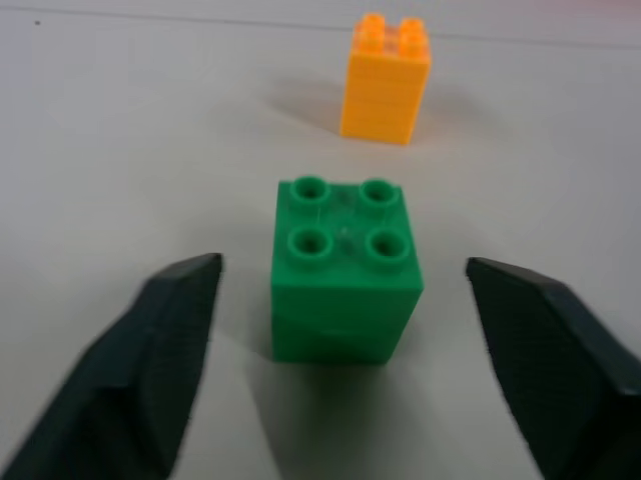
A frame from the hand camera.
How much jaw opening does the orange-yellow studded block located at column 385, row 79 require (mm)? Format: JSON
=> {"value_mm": 33}
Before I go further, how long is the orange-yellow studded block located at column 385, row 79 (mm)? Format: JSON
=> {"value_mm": 50}
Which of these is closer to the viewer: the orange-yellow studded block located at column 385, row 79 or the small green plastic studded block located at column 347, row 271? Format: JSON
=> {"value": "small green plastic studded block"}
